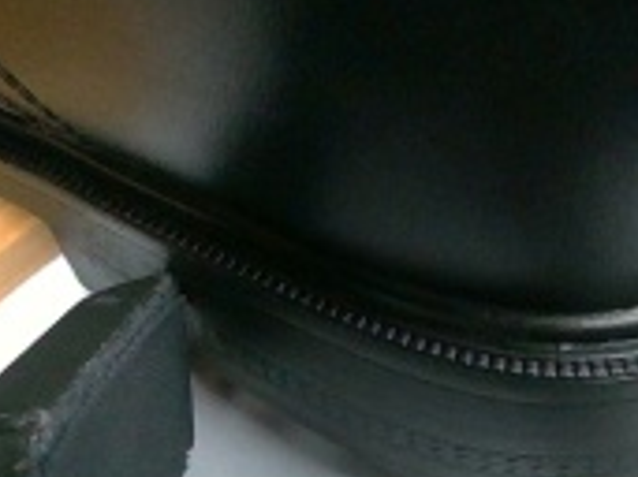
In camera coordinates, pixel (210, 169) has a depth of 7.9 cm.
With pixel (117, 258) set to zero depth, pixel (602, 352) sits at -3.0 cm.
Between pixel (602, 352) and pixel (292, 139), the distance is 3.4 cm.
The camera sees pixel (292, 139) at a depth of 7.4 cm.
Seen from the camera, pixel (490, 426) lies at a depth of 7.5 cm.
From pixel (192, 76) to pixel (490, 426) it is 4.4 cm.
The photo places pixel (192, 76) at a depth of 8.0 cm.
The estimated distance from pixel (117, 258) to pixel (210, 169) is 2.6 cm.
